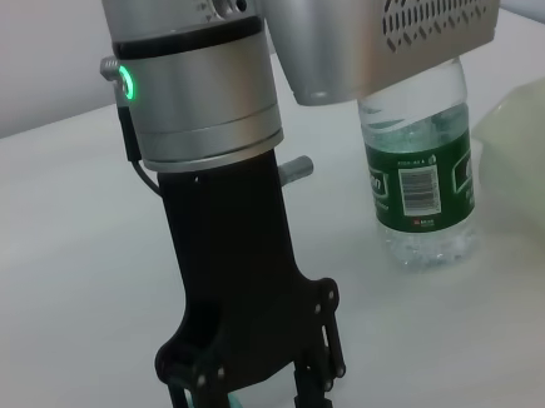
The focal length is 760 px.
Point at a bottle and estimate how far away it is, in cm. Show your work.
Position in the image: (416, 133)
Edges: (369, 176), (470, 159)
Size in the image = sqrt((470 - 369)^2 + (176 - 159)^2) = 102 px
Real size ≈ 5.6 cm
Depth = focal length * real size / size in the image = 760 * 5.6 / 102 = 41.7 cm
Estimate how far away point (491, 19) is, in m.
0.309
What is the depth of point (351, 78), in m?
0.271
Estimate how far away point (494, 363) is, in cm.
38.5
